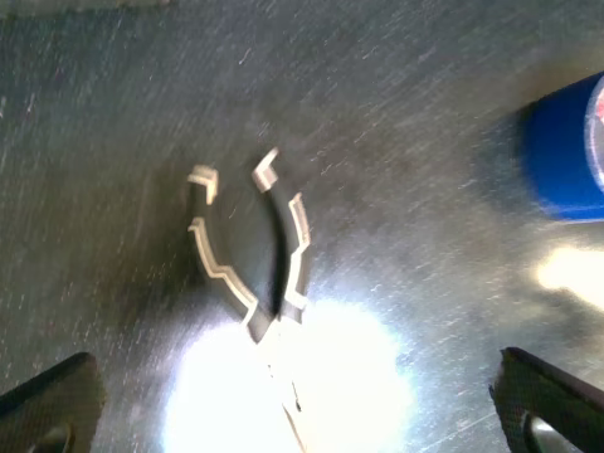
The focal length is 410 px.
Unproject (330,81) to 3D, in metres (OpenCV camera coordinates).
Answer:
(0.016, -0.085, 0.239)

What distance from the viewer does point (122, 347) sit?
19.9 centimetres

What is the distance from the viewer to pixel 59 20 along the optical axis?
20.2 cm

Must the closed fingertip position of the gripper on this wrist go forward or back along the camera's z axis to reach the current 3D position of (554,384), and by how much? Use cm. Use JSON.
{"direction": "back", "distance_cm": 2.1}

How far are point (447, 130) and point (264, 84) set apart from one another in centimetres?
11.8

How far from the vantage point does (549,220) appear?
0.907 feet

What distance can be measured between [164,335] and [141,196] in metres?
0.072

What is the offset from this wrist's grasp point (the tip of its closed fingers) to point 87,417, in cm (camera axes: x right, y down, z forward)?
(-4.8, 0.9, -0.3)

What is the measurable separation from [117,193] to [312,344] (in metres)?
0.131

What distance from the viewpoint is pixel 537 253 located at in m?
0.272

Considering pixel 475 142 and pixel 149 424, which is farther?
pixel 475 142

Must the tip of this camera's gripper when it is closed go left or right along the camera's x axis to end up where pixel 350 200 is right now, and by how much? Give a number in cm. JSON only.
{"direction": "right", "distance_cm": 3.1}

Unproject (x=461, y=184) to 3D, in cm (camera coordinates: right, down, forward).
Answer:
(10.0, -2.7, 25.9)

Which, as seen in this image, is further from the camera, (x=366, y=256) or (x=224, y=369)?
(x=366, y=256)

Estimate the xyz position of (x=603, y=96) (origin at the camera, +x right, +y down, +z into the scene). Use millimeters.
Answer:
(173, -75, 238)

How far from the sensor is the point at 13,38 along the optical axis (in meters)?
0.196

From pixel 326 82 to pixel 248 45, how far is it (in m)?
0.049

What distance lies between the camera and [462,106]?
263mm

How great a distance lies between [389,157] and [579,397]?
19.0 cm

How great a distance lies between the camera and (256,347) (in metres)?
0.217

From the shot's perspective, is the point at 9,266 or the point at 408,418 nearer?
the point at 9,266

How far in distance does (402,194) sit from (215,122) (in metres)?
0.116

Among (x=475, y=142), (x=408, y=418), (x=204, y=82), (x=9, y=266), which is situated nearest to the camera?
(x=9, y=266)

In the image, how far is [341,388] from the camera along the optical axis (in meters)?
0.229

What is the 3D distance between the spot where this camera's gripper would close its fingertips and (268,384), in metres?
0.131

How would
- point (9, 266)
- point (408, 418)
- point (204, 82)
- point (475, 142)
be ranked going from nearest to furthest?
point (9, 266) → point (204, 82) → point (408, 418) → point (475, 142)

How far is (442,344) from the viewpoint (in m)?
0.249
